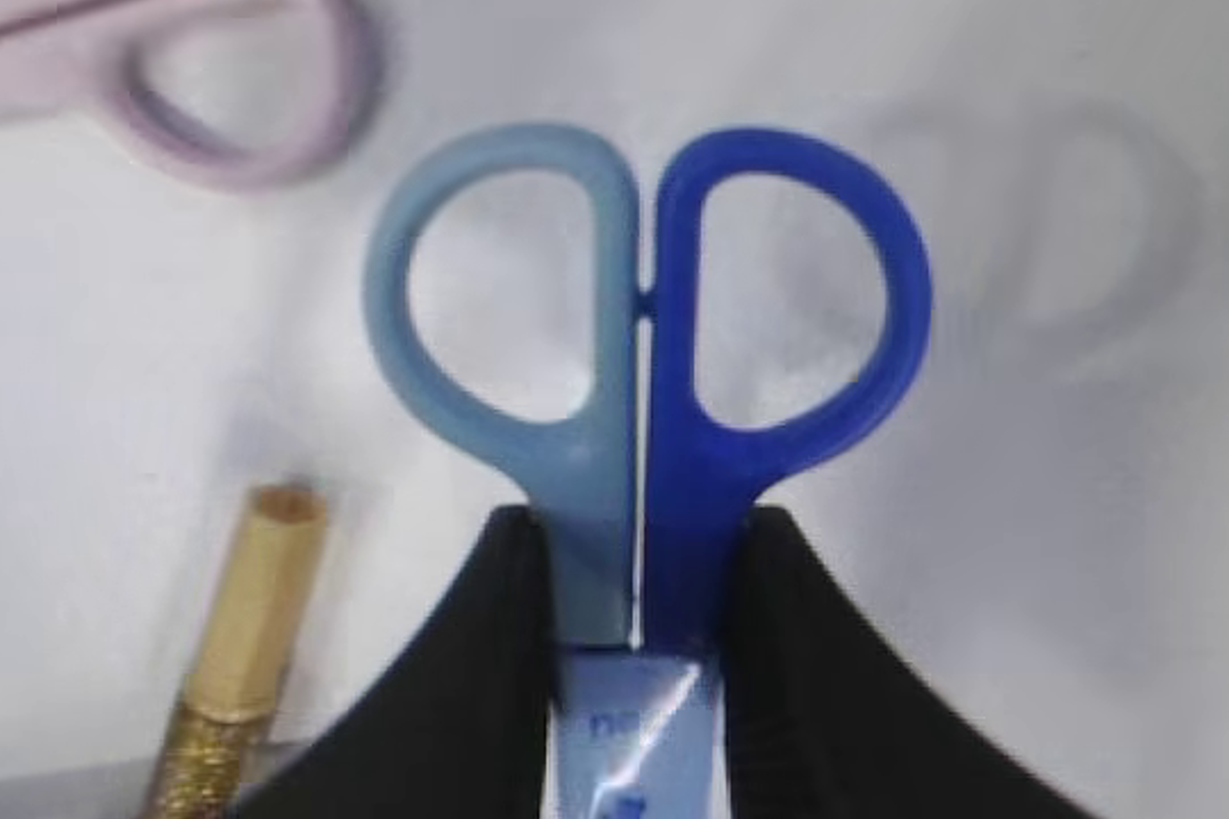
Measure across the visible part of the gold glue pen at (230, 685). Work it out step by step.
Physical size ≈ 1.3 cm
Endpoints: (192, 672), (278, 702)
Size in the image = √((278 - 192)² + (702 - 672)²) = 91 px
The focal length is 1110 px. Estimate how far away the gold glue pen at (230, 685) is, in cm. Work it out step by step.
Depth = focal length × physical size / size in the image = 1110 × 1.3 / 91 = 15.9 cm
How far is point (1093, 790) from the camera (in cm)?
17.7
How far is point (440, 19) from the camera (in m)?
0.142
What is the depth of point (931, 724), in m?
0.078
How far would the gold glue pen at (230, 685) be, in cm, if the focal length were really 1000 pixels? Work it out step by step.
Depth = focal length × physical size / size in the image = 1000 × 1.3 / 91 = 14.3 cm
